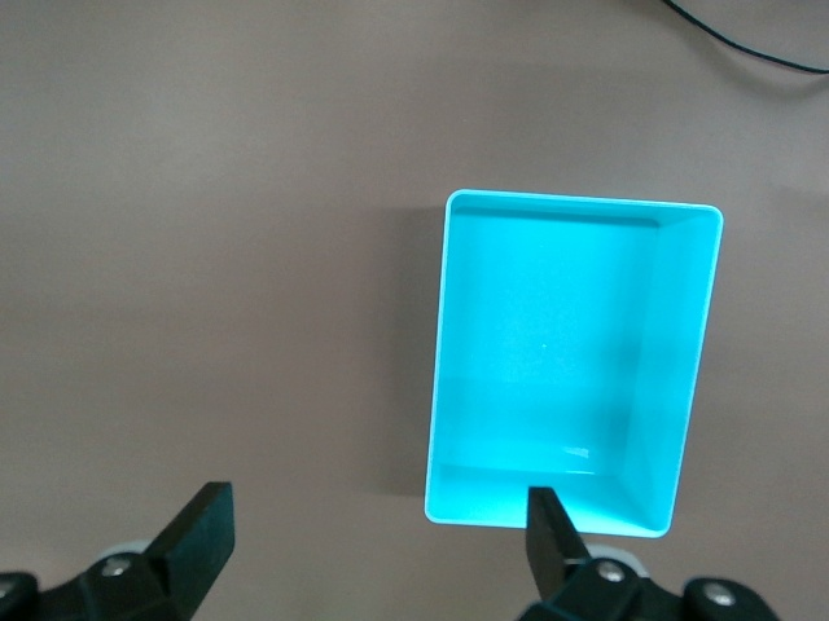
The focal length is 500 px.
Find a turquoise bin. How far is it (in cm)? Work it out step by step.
Pixel: (574, 298)
Endpoints: (436, 354), (696, 373)
Apparent span = √((696 - 436)² + (373 - 354)²) = 261 px
Physical span ≈ 25.8 cm
Distance from the camera = focal length × physical span / apparent span = 500 × 25.8 / 261 = 49.4 cm
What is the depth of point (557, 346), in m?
0.558
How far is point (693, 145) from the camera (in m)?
0.515
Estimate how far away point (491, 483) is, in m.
0.563
